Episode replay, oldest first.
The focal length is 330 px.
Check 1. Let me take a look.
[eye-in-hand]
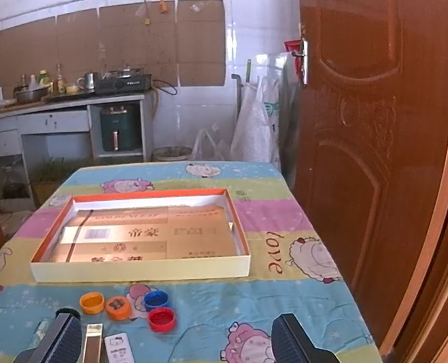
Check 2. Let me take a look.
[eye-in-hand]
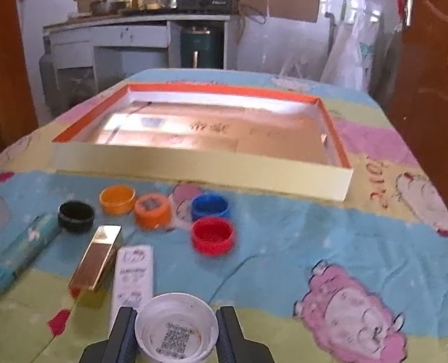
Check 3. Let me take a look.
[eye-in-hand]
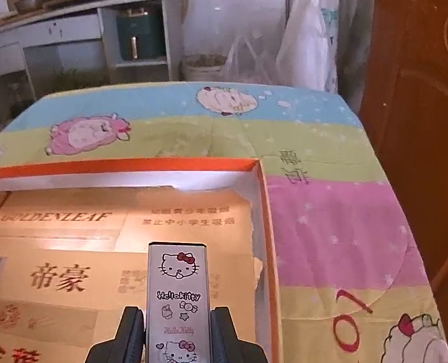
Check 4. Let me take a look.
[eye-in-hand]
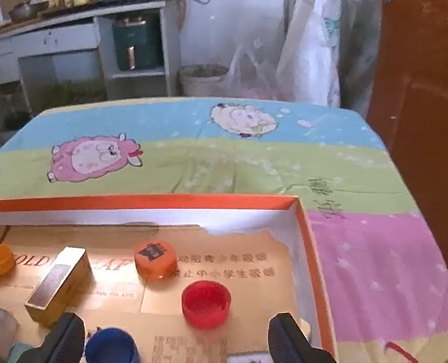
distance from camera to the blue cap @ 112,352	158 mm
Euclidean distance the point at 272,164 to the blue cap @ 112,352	250 mm
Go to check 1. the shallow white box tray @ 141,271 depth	395 mm
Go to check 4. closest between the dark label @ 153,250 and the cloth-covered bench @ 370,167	the dark label
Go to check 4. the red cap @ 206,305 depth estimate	192 mm
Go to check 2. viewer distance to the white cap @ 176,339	104 mm
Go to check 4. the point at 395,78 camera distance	750 mm
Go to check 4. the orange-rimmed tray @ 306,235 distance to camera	217 mm
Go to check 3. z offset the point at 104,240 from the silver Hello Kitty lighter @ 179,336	130 mm
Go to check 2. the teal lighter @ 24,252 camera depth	203 mm
